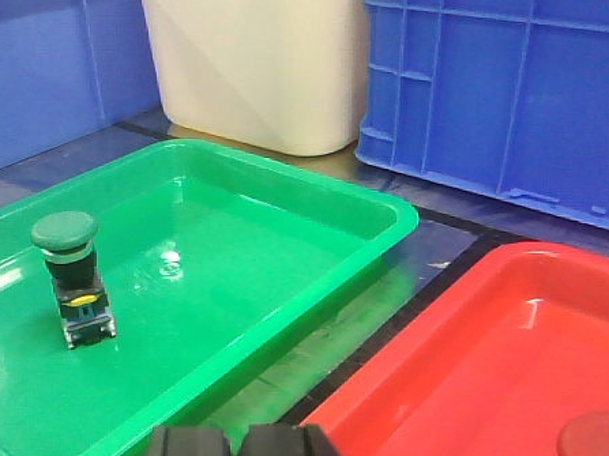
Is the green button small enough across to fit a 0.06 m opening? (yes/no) Yes
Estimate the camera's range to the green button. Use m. Approximately 0.367 m
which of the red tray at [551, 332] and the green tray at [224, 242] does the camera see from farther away The green tray
